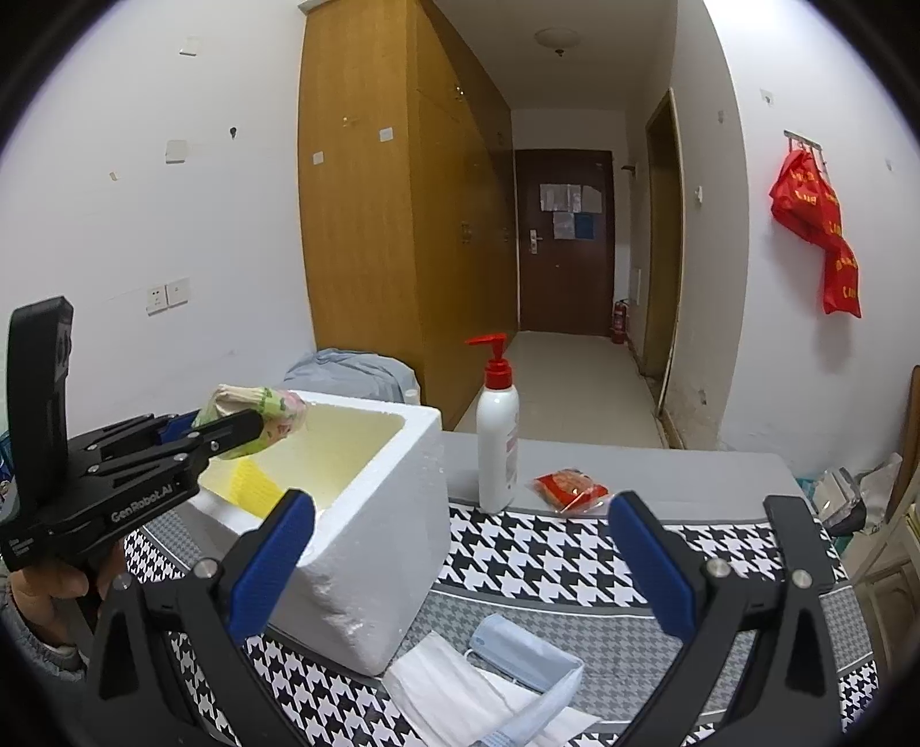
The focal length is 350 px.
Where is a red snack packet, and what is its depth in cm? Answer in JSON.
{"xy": [570, 491], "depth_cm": 38.1}
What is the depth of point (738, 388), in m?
1.020
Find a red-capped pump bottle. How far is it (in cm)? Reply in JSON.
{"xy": [499, 405], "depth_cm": 34.5}
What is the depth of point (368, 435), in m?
0.302
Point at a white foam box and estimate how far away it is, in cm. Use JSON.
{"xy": [337, 616], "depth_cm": 16.5}
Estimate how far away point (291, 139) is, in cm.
119.7
